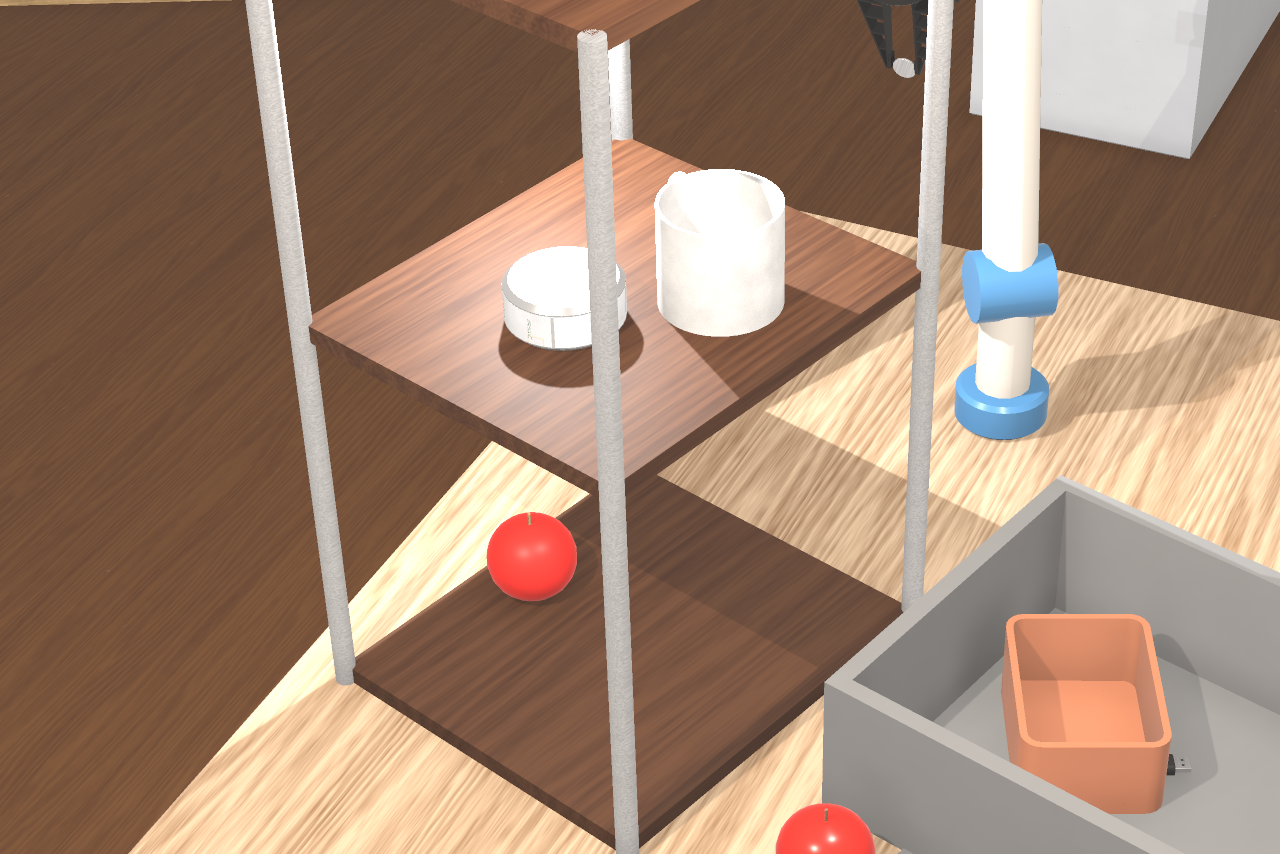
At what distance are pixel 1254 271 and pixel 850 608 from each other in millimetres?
1728

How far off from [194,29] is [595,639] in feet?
8.154

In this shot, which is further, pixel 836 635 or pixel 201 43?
pixel 201 43

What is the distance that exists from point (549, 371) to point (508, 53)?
247.0cm

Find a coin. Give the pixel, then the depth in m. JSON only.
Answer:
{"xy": [904, 67], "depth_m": 2.418}

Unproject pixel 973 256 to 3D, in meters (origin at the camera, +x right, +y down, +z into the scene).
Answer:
(0.277, -0.142, 2.099)

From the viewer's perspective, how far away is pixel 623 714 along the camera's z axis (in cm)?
169.6

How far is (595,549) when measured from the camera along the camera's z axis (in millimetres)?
2045

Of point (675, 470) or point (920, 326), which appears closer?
point (920, 326)

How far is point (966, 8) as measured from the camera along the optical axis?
417.7 centimetres

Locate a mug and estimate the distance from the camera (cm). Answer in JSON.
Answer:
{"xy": [720, 266], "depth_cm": 169.0}

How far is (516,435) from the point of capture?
163.9cm

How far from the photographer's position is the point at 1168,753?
1782 millimetres

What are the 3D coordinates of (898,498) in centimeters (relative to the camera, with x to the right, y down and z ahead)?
(21.6, 6.0, 211.1)

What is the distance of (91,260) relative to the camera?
3627 millimetres

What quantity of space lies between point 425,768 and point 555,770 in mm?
100

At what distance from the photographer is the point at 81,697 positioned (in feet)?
9.452

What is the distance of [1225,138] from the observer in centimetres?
381.5

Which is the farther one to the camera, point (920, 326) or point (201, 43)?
point (201, 43)
